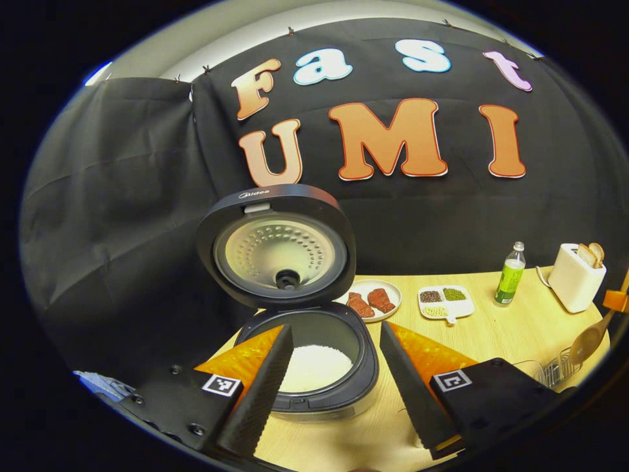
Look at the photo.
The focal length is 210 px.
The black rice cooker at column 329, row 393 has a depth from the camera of 19cm.
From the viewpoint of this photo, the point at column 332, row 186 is 72cm away.
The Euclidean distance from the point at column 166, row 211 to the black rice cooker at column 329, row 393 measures 86cm.
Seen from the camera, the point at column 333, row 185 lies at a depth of 71cm.
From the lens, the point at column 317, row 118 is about 63cm away.
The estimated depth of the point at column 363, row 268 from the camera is 79cm.
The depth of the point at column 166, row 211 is 69cm.
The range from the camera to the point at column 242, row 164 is 91cm.
